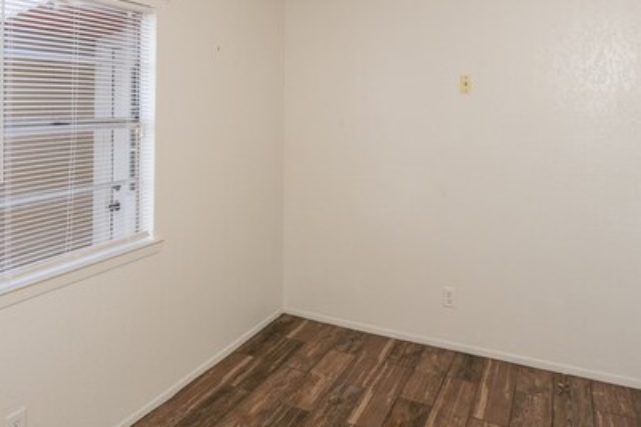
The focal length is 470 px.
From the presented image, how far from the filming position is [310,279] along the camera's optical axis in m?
3.65

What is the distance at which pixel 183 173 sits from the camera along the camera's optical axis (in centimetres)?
267

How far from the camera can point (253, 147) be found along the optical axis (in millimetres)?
3259

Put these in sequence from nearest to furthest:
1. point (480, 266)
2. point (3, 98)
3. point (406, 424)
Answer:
1. point (3, 98)
2. point (406, 424)
3. point (480, 266)

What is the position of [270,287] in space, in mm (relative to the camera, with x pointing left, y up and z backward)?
(371, -540, -3615)

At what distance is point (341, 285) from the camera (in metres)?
3.53

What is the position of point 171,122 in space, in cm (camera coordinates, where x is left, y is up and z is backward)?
(81, 51, -255)

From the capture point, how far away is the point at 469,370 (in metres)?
2.94

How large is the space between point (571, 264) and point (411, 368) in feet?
3.71

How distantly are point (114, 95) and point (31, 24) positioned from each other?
0.48 metres

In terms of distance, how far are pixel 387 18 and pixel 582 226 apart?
5.83 ft

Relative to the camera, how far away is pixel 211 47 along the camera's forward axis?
2.77 metres

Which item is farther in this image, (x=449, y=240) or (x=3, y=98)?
(x=449, y=240)

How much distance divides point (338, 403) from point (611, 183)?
193cm

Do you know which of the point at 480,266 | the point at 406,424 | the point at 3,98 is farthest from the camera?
the point at 480,266

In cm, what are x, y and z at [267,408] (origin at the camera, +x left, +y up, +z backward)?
(28, -102, -259)

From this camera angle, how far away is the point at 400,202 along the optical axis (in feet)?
10.6

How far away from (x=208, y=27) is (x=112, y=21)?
0.65 metres

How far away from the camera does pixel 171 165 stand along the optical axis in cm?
259

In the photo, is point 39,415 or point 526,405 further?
point 526,405

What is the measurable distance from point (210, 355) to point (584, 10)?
2990mm

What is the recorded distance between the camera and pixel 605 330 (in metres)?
2.74

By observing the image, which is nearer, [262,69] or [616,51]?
[616,51]
